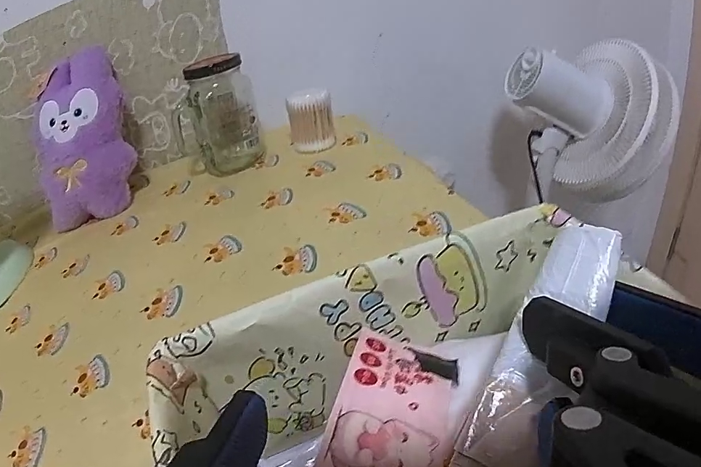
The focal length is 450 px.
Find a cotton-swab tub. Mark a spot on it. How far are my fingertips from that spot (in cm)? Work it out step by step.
Where the fingertips would meet: at (398, 397), depth ~ 13.1 cm
Cotton-swab tub: at (312, 122), depth ~ 52.1 cm
Ahead = object depth - fingertip depth = 52.1 - 13.1 = 39.0 cm
Right of the fingertips ~ -10.7 cm
Down from the fingertips ~ -23.0 cm
Total distance = sqrt(ahead**2 + right**2 + down**2) = sqrt(39.0**2 + (-10.7)**2 + (-23.0)**2) = 46.5 cm
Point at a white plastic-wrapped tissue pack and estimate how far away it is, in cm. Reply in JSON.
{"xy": [584, 259], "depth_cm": 13.8}
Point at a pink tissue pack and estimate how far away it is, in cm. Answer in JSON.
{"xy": [381, 448], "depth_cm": 13.5}
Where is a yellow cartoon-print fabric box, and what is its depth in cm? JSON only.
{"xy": [323, 296], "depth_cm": 17.3}
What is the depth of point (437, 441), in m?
0.143
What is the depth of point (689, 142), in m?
0.957
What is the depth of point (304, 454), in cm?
20.6
